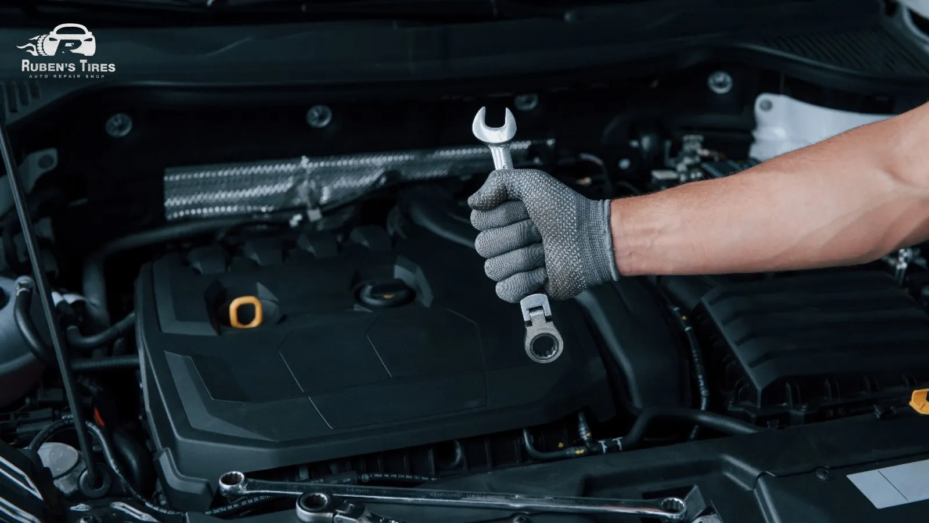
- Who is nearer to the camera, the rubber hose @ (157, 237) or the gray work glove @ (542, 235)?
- The gray work glove.
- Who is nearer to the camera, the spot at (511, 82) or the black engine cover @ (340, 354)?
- The black engine cover @ (340, 354).
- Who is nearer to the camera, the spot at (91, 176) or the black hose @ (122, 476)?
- The black hose @ (122, 476).
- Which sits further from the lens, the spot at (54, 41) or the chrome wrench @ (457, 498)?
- The spot at (54, 41).
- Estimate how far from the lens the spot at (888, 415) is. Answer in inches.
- About 50.9 in.
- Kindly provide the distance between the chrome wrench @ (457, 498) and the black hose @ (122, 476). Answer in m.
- About 0.321 m.
